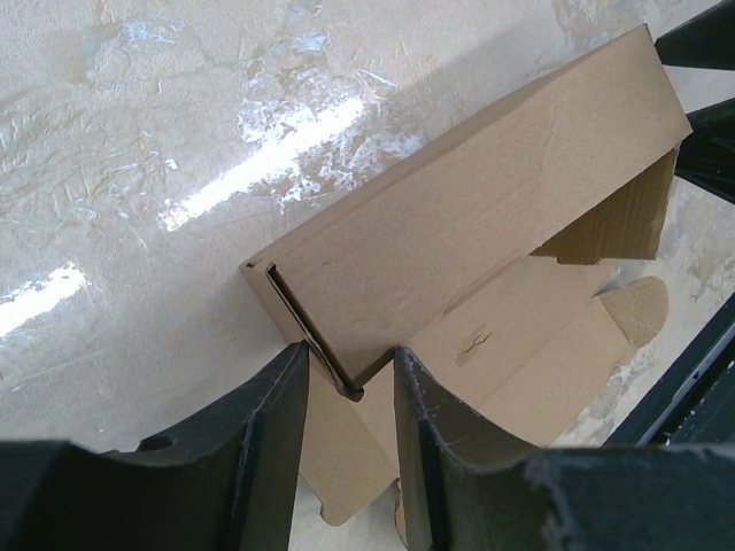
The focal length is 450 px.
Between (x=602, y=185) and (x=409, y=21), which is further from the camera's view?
(x=409, y=21)

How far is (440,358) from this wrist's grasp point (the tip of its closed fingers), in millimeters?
112

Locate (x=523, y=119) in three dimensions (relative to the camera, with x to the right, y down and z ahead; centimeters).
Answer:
(5.2, -5.6, 15.6)

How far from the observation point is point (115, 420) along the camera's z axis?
0.193 meters

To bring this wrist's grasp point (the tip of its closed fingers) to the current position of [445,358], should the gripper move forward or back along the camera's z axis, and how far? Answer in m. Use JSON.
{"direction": "forward", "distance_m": 0.101}

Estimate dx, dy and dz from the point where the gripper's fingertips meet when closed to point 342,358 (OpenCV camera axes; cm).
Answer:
(-0.2, 0.0, -1.2)

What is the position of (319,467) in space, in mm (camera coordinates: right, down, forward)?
(-27, 93, 220)

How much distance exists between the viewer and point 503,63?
264 mm

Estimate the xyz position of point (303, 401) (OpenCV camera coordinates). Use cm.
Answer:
(-2.1, 3.6, 13.4)

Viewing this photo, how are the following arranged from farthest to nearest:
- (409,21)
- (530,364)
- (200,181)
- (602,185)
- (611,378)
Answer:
1. (611,378)
2. (530,364)
3. (409,21)
4. (200,181)
5. (602,185)

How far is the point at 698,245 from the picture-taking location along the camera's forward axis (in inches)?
13.32

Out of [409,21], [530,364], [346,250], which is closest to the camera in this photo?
[346,250]

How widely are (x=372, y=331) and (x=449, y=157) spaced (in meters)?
0.062

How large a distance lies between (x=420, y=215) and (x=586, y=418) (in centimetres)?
23.1

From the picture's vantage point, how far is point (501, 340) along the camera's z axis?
26.3 centimetres

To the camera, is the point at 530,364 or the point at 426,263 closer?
the point at 426,263

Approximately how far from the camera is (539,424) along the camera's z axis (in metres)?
0.274

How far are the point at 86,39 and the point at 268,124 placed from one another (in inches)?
3.12

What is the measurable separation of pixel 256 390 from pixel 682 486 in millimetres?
85

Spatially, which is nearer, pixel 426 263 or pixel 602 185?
pixel 426 263

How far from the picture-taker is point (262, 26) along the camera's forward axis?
0.693ft

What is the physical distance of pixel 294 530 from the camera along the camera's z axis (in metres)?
0.224

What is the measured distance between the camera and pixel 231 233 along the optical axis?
20.9 cm

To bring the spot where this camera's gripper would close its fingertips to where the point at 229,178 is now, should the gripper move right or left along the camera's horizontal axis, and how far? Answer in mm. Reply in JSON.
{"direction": "left", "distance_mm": 60}

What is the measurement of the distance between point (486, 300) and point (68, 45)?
232 mm

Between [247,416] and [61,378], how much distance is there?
0.478ft

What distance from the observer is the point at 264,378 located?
10.8 centimetres
